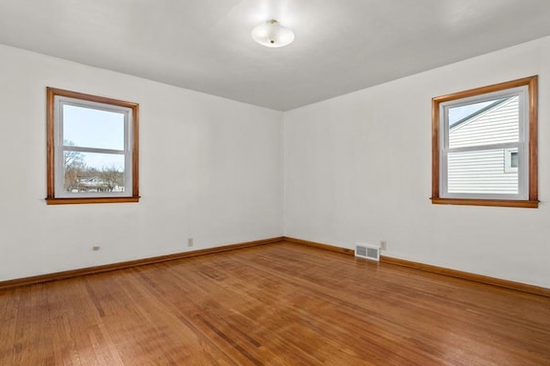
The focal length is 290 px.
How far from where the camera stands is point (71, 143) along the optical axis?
3644 mm

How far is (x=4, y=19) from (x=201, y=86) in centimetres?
235

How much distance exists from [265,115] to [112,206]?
330cm

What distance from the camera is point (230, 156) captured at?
5.27 meters

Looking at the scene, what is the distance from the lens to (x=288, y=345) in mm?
2055

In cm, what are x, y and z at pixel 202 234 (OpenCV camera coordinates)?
(-124, 89, 485)

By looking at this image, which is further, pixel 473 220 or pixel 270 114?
pixel 270 114

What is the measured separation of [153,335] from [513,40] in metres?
4.54

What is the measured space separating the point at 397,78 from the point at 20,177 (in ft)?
16.7

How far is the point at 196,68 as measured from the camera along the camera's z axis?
151 inches

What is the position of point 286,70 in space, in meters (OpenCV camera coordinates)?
(0.15, -1.55, 3.93)

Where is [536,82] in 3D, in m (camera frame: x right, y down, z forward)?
(2.81, -1.08, 3.12)

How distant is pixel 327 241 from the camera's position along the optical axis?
17.1 feet

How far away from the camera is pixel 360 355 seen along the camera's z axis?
1948mm

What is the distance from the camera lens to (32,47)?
3.22 m

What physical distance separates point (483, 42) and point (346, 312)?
3.22 m

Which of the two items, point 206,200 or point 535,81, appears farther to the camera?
point 206,200

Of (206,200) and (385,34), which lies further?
(206,200)

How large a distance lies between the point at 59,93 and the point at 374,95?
4383 millimetres

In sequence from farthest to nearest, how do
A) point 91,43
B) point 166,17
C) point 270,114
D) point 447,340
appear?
point 270,114 → point 91,43 → point 166,17 → point 447,340

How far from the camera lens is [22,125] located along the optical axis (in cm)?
328

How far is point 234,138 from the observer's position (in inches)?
210

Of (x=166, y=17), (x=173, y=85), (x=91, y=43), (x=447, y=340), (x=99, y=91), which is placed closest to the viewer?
(x=447, y=340)
